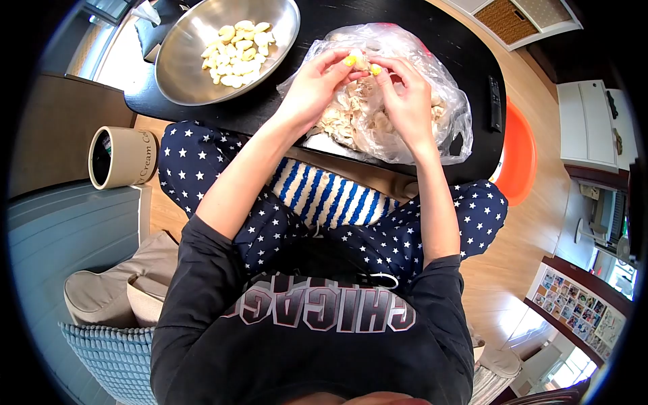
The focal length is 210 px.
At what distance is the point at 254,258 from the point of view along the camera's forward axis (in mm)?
377

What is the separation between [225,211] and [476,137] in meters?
0.517

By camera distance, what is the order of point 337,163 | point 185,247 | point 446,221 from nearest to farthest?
point 185,247 < point 446,221 < point 337,163

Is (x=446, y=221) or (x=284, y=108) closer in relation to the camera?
(x=284, y=108)

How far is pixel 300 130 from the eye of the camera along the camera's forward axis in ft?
0.749

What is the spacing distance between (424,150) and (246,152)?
21.3 cm

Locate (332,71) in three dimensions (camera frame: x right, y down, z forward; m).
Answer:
(0.007, -0.157, 0.196)

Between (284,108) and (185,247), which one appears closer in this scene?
(284,108)

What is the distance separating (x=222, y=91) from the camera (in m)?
0.299

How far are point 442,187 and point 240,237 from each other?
1.061 ft

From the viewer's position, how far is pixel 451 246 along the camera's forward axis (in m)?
0.280

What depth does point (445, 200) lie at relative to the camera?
25.5cm

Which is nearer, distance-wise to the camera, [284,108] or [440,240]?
[284,108]

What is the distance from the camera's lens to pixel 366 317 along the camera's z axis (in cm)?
23.3

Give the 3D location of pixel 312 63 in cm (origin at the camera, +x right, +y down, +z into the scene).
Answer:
(-1.6, -17.1, 19.8)

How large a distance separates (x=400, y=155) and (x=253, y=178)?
0.673 ft

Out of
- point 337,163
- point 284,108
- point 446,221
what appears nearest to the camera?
point 284,108

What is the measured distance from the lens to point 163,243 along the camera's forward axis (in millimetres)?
660

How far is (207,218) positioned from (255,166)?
0.100 metres

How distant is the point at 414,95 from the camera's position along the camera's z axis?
18.9 cm

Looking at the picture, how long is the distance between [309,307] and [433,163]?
0.233 m

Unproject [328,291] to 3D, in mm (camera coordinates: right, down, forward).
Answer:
(3, 101, 246)

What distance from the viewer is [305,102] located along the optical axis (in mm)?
199
